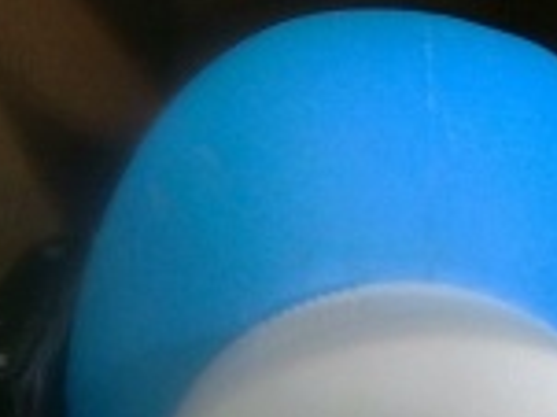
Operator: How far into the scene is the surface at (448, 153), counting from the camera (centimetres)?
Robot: 7.6 cm.
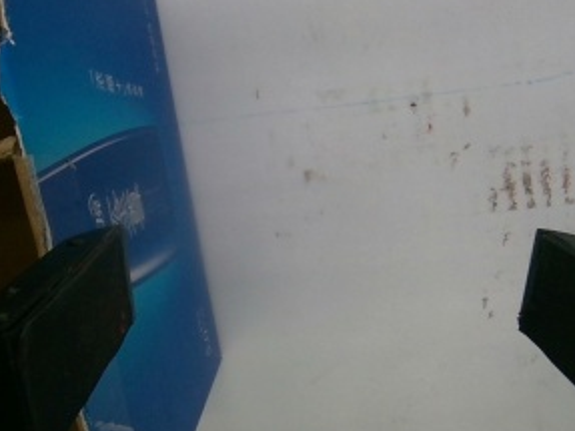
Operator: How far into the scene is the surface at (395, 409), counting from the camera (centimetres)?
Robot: 30.6 cm.
